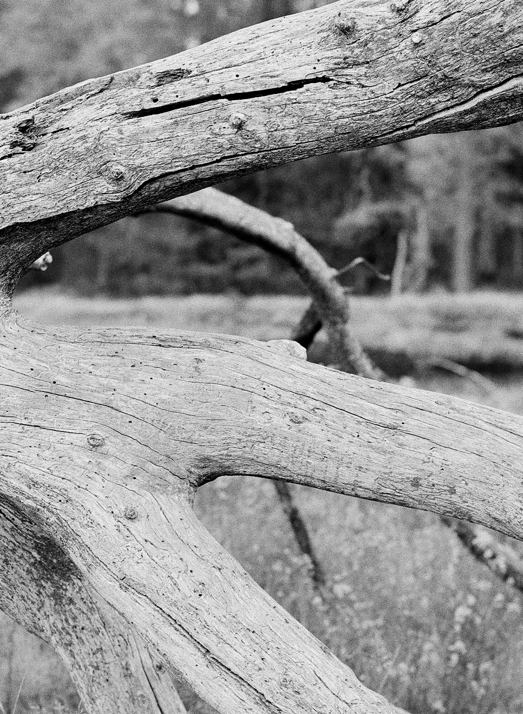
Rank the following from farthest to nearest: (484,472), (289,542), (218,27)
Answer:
(218,27) → (289,542) → (484,472)

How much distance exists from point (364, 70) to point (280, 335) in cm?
1622

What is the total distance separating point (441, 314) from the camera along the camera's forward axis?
27814 mm

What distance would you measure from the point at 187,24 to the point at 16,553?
35179mm

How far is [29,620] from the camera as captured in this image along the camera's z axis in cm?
305

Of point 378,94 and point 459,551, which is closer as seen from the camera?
point 378,94

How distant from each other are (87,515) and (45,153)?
2.80 ft

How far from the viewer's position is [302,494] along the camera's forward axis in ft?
24.5

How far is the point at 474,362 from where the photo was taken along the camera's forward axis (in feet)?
71.7

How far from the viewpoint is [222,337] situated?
9.17 feet

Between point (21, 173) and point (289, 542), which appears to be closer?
point (21, 173)

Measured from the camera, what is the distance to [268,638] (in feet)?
7.96

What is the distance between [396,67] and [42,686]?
9.56 feet

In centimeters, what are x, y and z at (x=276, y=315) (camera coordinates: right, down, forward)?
(35, -95, 2593)

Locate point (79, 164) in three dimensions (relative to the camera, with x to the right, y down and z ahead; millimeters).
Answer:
(-422, -446, 2627)

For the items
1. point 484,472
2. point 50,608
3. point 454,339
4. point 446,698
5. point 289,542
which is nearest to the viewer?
point 484,472

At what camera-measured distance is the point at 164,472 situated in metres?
2.61

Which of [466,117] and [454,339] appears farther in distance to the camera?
[454,339]

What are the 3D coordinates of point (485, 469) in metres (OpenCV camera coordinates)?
(0.49, 0.25, 2.44)

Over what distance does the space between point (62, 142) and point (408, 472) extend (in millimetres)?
1110

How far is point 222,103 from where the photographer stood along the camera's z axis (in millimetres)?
2582

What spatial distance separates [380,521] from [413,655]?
2.21 metres

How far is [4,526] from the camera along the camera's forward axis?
2981 millimetres
